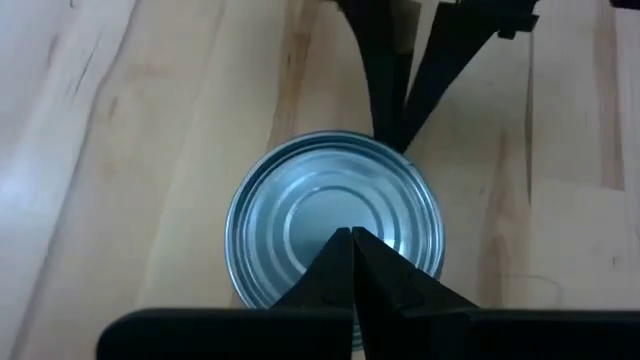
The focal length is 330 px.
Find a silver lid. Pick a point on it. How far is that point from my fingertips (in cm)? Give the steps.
Where the fingertips would meet: at (352, 239), depth: about 11.0 cm
Silver lid: at (332, 183), depth: about 12.9 cm
Forward = object depth - fingertip depth = 12.9 - 11.0 = 1.9 cm
Right of the fingertips: about -0.6 cm
Down from the fingertips: about -1.9 cm
Distance = sqrt(forward^2 + right^2 + down^2) = sqrt(1.9^2 + (-0.6)^2 + (-1.9)^2) = 2.8 cm
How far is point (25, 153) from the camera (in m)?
0.169
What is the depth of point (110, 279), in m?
0.151
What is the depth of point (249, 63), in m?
0.179
